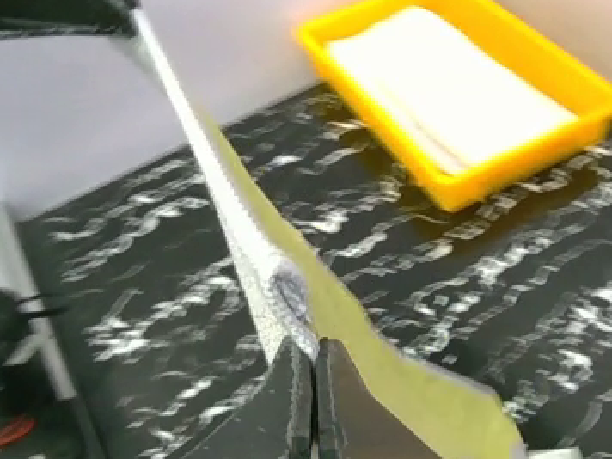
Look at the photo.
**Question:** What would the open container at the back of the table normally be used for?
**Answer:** Holding or storing items

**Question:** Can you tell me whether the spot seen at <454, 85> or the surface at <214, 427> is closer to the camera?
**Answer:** surface at <214, 427>

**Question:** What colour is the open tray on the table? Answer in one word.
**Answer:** Yellow

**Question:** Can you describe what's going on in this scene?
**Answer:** A gripper's dark jaws are at a piece of cloth that is stretched up towards another dark object at the top left. Below it is a black surface with white marbled streaks, where a bright yellow tray holds something white and flat. A pale wall stands behind the table, and the picture is a bit blurry.

